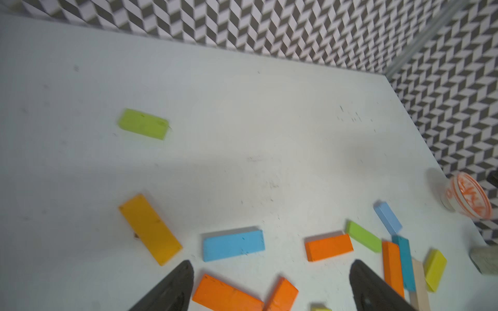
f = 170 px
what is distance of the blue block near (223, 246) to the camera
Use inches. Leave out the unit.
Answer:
9.7
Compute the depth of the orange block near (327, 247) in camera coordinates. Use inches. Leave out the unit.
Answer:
11.9
